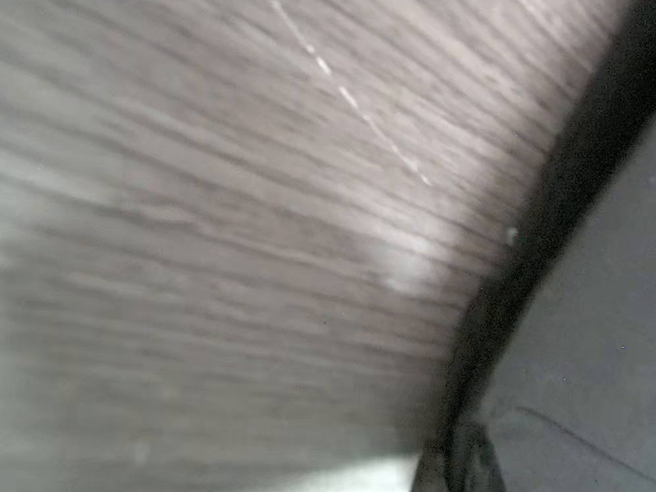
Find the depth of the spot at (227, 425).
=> 8.1 centimeters.
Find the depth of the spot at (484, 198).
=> 7.7 centimeters.
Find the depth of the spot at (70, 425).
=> 7.4 centimeters.
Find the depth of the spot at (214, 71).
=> 6.0 centimeters.
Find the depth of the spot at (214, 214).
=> 6.7 centimeters.
